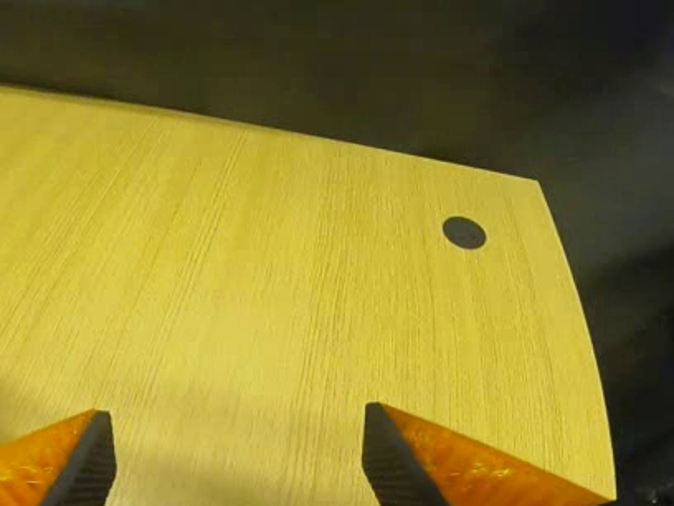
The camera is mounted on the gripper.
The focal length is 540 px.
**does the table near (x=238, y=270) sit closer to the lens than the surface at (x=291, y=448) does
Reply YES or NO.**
NO

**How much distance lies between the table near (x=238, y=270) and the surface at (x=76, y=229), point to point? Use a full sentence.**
The table near (x=238, y=270) and the surface at (x=76, y=229) are 17.9 centimeters apart.

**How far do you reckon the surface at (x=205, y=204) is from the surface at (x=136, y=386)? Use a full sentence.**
The distance of the surface at (x=205, y=204) from the surface at (x=136, y=386) is about 25.5 centimeters.

